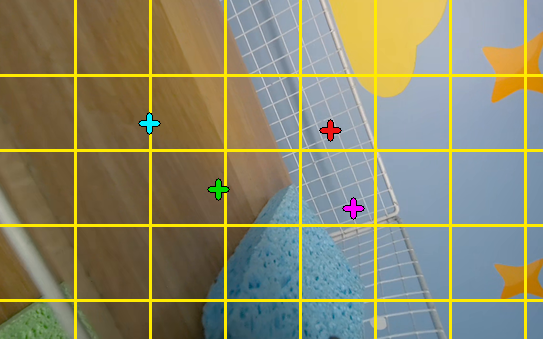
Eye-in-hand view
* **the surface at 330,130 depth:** 38.8 centimetres
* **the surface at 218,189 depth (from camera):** 13.9 centimetres
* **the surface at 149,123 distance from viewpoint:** 11.0 centimetres
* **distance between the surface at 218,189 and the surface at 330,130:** 27.1 centimetres
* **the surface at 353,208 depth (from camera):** 42.1 centimetres
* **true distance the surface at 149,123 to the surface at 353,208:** 35.1 centimetres
